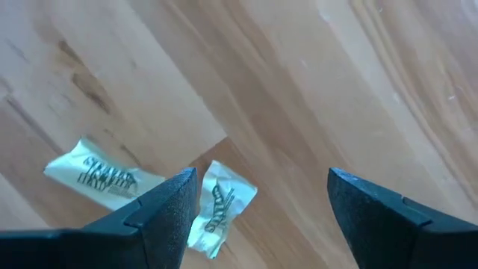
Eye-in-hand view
For this frame, decide whether the end effector is aligned with the pale green packet located at x=112, y=183 to within 4 cm.
Answer: nope
What's the z-distance of the pale green packet located at x=112, y=183 from the camera? (Unit: centimeters) Tell me briefly.
Answer: The pale green packet located at x=112, y=183 has a depth from the camera of 14.8 cm.
